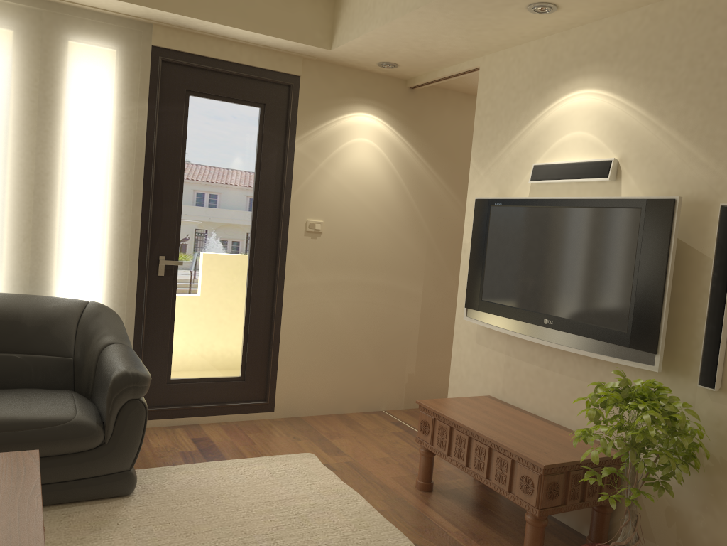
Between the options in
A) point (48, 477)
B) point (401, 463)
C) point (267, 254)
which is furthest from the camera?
point (267, 254)

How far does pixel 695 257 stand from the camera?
2.71 m

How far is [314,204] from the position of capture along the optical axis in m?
4.59

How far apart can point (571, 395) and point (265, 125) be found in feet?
8.74

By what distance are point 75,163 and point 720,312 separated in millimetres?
3524

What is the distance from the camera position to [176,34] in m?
4.00

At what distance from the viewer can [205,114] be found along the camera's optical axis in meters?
4.21

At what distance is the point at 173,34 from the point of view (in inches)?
157

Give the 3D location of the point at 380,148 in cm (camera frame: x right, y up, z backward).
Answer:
(13, 94, -480)

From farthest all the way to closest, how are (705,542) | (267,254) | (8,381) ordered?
(267,254) → (8,381) → (705,542)

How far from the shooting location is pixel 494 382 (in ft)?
12.5

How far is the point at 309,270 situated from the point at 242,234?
0.56 m

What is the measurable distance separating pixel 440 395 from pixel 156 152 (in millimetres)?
2965

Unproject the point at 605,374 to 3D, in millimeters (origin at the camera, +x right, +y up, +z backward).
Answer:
(1189, -498, -3097)

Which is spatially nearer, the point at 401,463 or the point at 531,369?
the point at 531,369

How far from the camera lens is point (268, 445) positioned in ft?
13.3

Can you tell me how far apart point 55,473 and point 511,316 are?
2457 mm

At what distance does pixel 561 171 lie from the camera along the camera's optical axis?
11.0ft

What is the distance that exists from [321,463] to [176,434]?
102cm

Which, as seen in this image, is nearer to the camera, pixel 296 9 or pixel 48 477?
pixel 48 477

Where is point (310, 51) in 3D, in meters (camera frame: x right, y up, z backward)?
(-0.36, 1.50, -4.28)

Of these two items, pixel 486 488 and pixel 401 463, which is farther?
pixel 401 463

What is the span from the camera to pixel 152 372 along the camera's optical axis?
4188 mm
